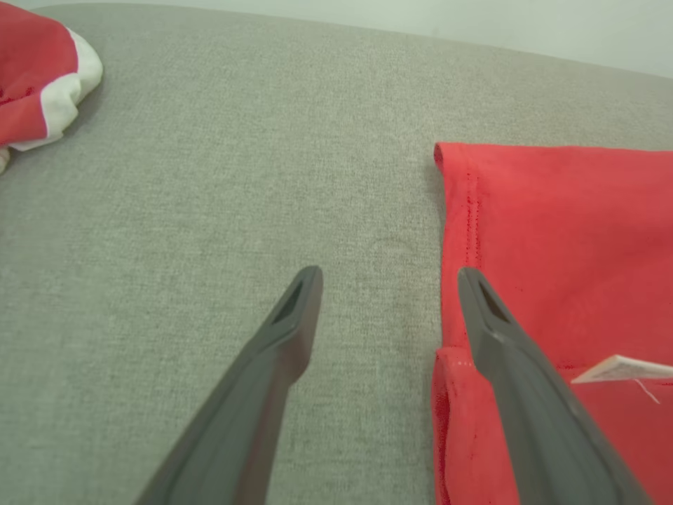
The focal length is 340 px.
Tell me the distance between the camera and the garment seen at 594,224. Use a full sentence.

The garment seen at 594,224 is at a depth of 179 millimeters.

The surface at 596,131 or the surface at 413,269: which one is nearer the camera? Use a full sentence.

Of the surface at 596,131 and the surface at 413,269, the one in front from the camera's view is the surface at 413,269.

Which is the more faraway one, the surface at 66,285 or the surface at 176,52? Use a full sentence.

Between the surface at 176,52 and the surface at 66,285, the one that lies farther from the camera is the surface at 176,52.

Estimate how far from the lens the surface at 377,52 is. Use a full sentence.

The surface at 377,52 lies at roughly 286 millimeters from the camera.

